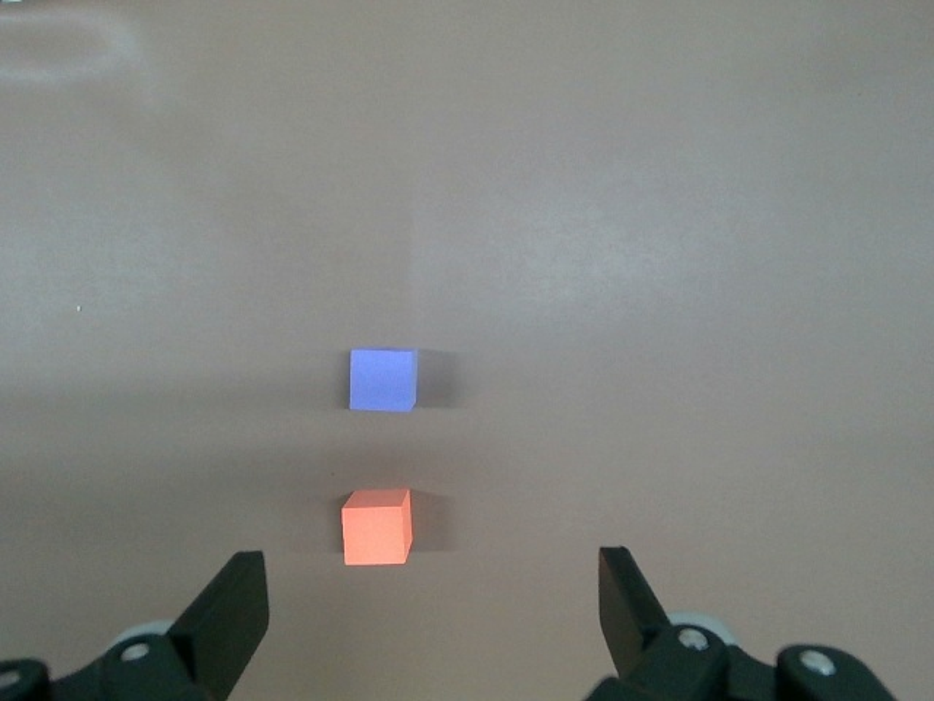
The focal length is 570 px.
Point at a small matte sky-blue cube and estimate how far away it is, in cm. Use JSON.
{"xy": [384, 373], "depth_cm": 55.4}
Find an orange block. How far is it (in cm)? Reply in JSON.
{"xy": [374, 514], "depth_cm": 57.1}
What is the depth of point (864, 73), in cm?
57.6
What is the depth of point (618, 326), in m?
0.607
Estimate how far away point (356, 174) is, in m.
0.596
